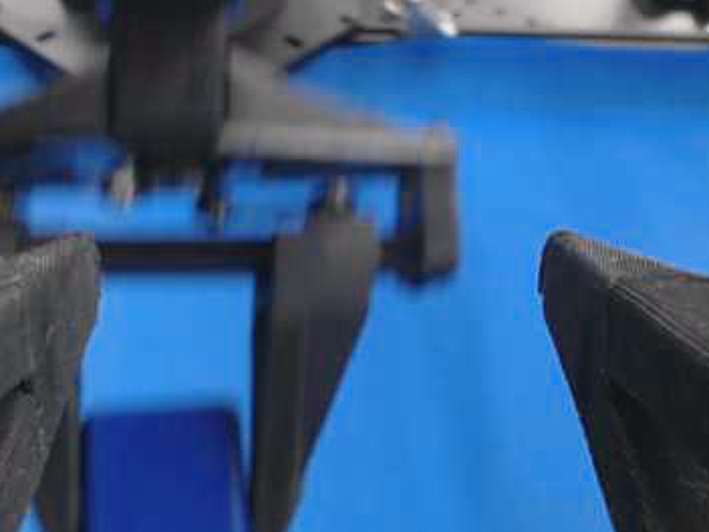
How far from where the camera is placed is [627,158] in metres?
0.662

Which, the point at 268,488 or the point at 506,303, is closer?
the point at 268,488

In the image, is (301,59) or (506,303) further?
(301,59)

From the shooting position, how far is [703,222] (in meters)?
0.631

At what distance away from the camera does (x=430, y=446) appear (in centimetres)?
51.8

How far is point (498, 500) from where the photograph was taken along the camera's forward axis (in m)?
0.502

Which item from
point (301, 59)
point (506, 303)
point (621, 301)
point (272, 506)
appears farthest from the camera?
point (301, 59)

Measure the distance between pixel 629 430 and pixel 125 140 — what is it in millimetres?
159

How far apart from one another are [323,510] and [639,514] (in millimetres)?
365

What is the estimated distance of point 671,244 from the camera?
2.028 feet

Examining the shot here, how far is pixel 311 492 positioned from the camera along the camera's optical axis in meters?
0.496

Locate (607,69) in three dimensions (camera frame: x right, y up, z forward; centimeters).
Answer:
(13.5, 10.5, 68.8)

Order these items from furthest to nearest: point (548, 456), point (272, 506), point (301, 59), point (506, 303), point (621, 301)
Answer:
point (301, 59) → point (506, 303) → point (548, 456) → point (272, 506) → point (621, 301)

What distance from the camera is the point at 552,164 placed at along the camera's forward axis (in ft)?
2.144

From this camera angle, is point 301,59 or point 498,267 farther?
point 301,59

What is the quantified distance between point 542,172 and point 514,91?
0.197 ft

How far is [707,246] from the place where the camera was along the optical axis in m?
0.619

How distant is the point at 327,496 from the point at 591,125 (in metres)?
0.280

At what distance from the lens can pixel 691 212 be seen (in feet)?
2.086

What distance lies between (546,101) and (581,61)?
28 mm

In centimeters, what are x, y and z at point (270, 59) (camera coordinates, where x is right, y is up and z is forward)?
(-4.3, 10.6, 65.3)

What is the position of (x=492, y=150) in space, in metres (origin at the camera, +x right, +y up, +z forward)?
(0.070, 0.059, 0.656)

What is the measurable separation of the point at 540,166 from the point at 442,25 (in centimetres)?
10.2
